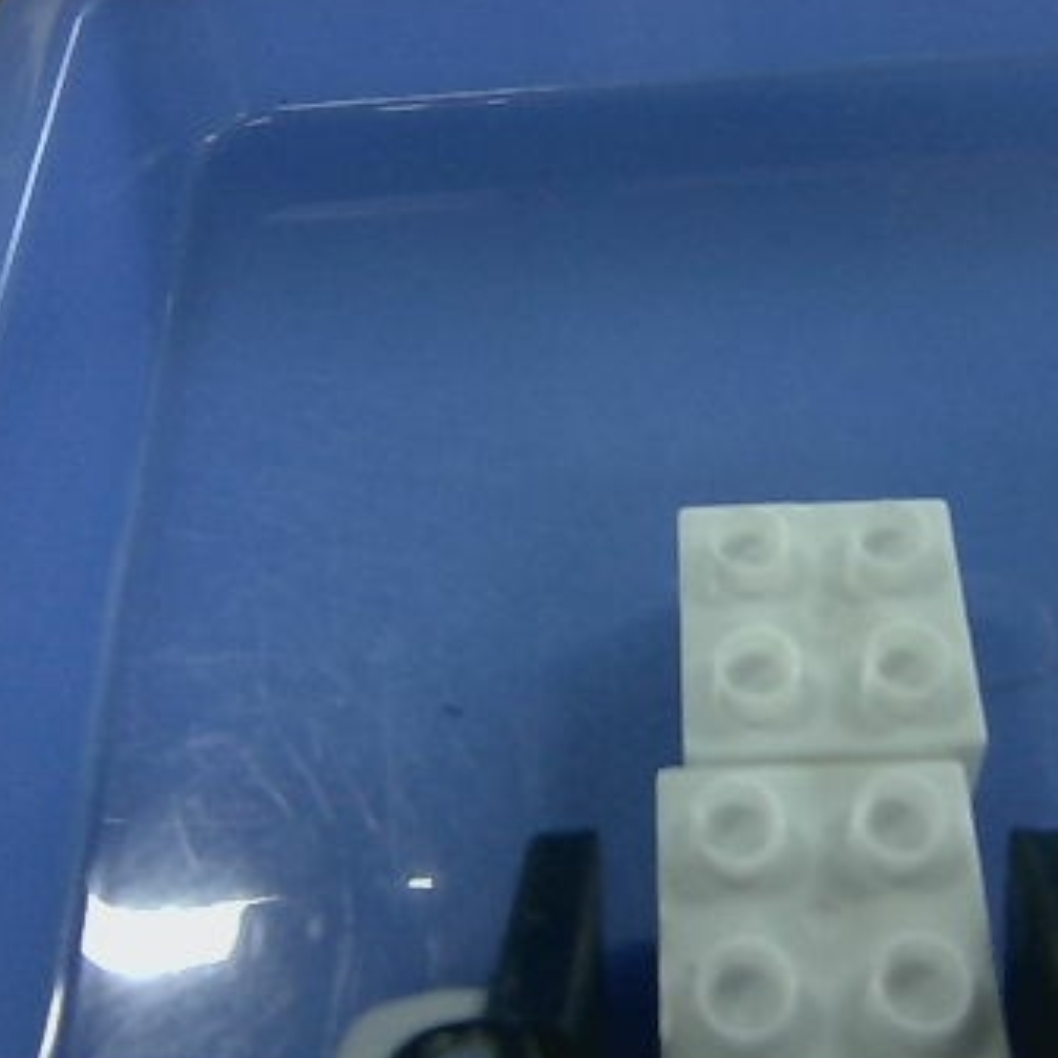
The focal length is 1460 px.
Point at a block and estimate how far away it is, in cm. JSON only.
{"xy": [832, 1012], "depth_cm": 13.4}
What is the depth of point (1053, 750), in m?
0.17
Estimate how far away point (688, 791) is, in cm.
14.8
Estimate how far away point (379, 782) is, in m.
0.17
